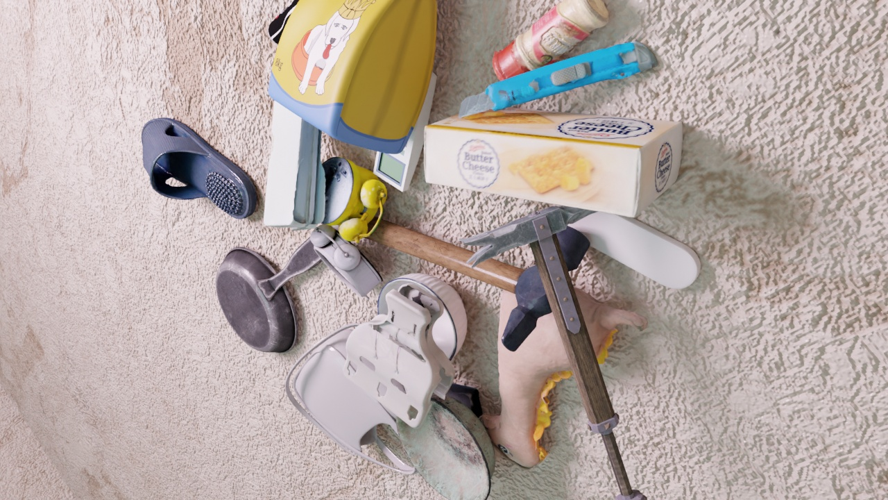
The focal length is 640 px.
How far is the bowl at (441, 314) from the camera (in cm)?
76.6
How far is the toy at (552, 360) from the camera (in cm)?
69.7
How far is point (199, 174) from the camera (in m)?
0.924
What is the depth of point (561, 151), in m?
0.544
